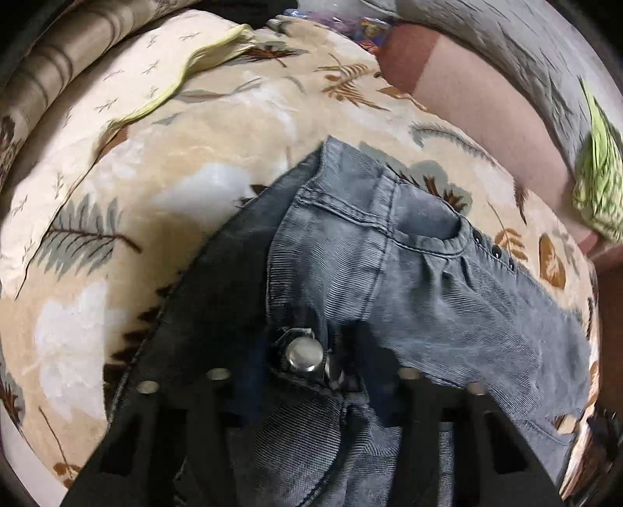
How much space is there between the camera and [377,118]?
242 millimetres

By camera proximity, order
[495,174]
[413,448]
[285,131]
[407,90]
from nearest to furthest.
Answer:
[413,448]
[285,131]
[495,174]
[407,90]

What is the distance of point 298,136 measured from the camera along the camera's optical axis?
17.4 cm

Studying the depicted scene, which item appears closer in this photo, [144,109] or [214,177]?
[214,177]

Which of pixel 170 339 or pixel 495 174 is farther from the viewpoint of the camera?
pixel 495 174

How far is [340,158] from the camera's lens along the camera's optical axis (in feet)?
0.55

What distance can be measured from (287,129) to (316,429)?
193mm

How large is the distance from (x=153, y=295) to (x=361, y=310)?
0.10 metres

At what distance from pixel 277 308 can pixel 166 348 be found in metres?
0.06

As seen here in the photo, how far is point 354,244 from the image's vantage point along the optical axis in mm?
129

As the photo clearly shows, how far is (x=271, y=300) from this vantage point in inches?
4.22

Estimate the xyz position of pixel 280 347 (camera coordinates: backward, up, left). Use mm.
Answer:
(-98, -34, 13)

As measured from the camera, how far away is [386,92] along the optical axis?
300 mm

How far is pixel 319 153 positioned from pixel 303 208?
68 mm

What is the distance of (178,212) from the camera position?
10.7 centimetres

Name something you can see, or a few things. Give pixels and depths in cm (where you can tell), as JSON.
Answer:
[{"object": "cream pillow", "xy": [129, 90]}, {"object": "leaf-print blanket", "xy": [117, 242], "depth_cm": 8.9}]

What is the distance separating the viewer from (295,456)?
0.255ft

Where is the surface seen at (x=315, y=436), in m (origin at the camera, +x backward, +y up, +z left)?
(-0.085, -0.073, -0.002)
